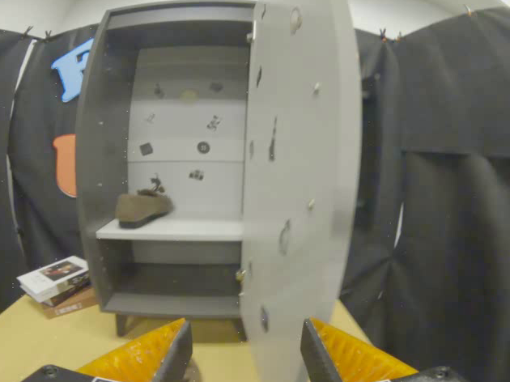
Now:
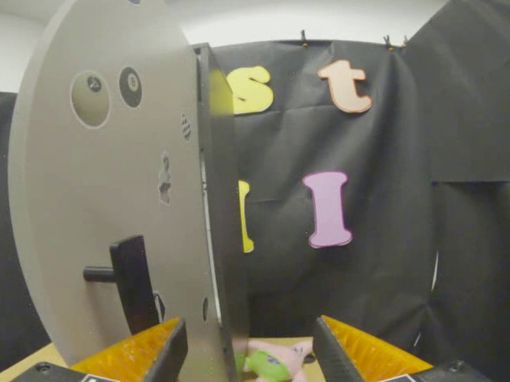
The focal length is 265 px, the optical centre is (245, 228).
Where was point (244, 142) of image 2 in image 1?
hidden
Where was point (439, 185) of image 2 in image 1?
[407, 154]
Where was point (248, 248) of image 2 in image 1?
hidden
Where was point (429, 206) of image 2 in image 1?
[396, 172]
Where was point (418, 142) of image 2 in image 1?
[393, 117]
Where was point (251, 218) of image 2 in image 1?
hidden
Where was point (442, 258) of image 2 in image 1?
[406, 217]
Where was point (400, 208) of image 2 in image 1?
[372, 169]
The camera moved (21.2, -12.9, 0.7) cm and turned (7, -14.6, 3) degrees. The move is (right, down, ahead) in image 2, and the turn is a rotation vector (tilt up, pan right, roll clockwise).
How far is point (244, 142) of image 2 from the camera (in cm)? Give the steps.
Match in image 1: hidden, so can't triangulate
Estimated depth ≈ 100.1 cm
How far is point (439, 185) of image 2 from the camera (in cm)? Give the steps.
Match in image 1: (407, 154)
Lens distortion: too large to triangulate
Estimated depth ≈ 84.6 cm
